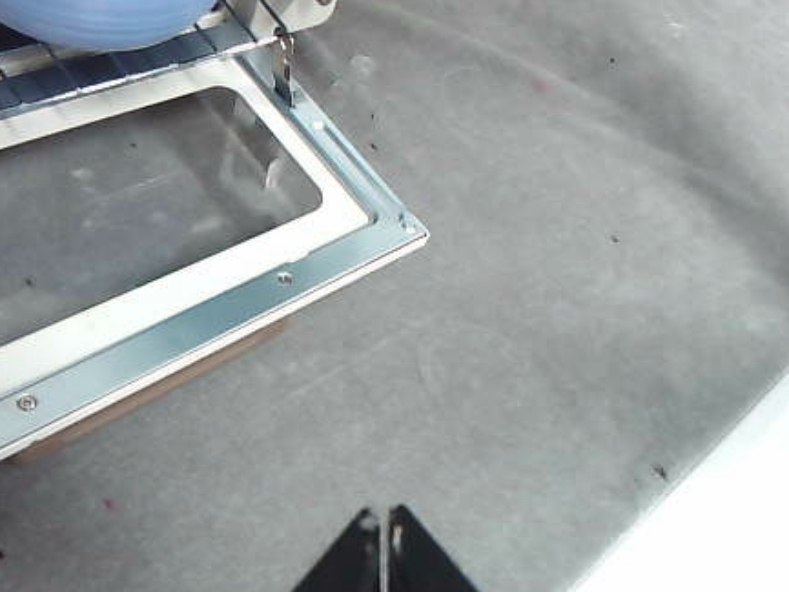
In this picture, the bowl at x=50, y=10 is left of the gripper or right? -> Left
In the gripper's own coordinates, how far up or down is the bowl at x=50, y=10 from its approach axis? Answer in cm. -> Up 7.6 cm
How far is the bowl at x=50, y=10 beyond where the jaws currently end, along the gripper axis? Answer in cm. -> 22.5 cm
